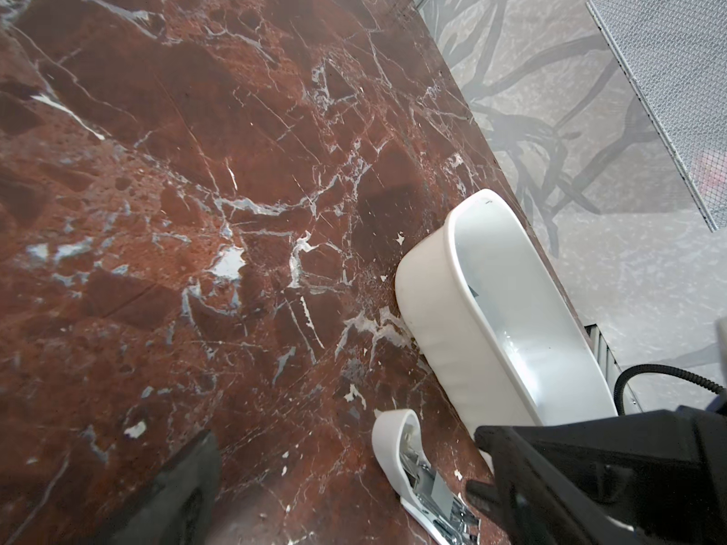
Which sits further from the lens, the surface at column 702, row 225 or the surface at column 307, row 270?
the surface at column 702, row 225
Which sits further from the lens, the surface at column 51, row 80 or the surface at column 84, row 452?
the surface at column 51, row 80
Which sits further from the lens, the surface at column 517, row 341 or the surface at column 212, row 260?
the surface at column 517, row 341
Checking: how far is the surface at column 401, row 479 from my camera right now?
around 16 cm
